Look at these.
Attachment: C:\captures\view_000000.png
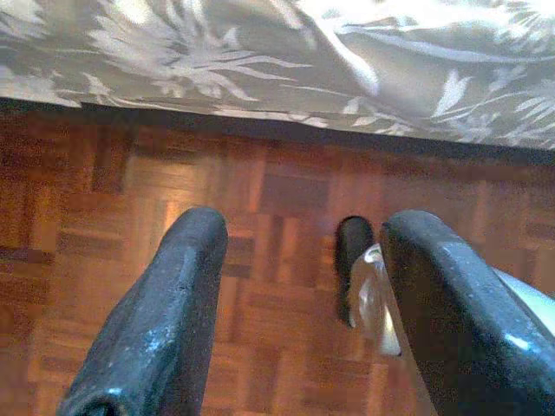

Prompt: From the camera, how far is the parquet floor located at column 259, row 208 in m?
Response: 0.675

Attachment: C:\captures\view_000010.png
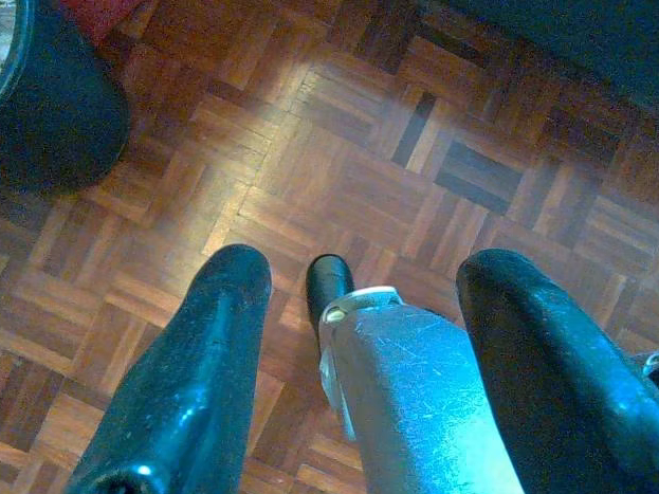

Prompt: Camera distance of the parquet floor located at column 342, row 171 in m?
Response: 0.656

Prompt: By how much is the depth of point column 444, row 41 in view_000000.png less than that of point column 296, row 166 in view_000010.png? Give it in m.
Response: 0.359

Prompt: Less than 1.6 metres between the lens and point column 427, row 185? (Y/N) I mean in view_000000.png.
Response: Y.

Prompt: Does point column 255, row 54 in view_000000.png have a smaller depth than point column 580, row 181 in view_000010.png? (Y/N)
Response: Y.

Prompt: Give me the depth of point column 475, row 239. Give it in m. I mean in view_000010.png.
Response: 0.666

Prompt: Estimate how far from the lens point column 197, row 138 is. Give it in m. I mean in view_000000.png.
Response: 0.671

